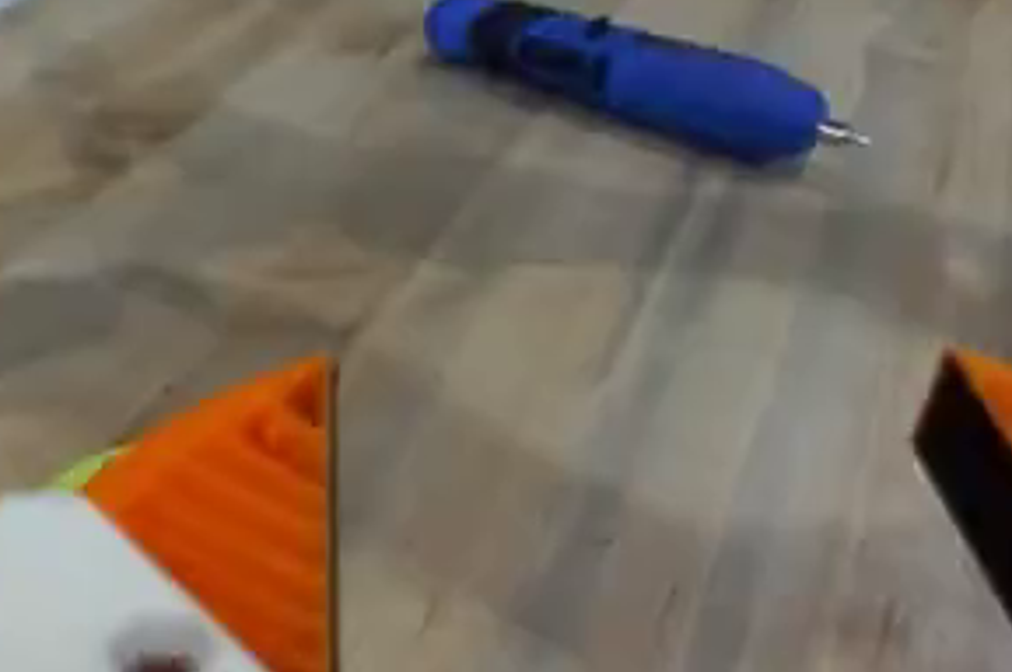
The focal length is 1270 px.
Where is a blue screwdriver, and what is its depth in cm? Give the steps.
Position in the image: (726, 103)
Edge pixels: (424, 22), (867, 142)
Size in pixels = √((867 − 424)² + (142 − 22)²) = 459 px
Actual size ≈ 23.3 cm
Depth = focal length × actual size ÷ size in pixels = 1270 × 23.3 ÷ 459 = 64.5 cm
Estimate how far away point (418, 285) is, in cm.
51.1
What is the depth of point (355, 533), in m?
0.396
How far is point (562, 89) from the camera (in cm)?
64.8
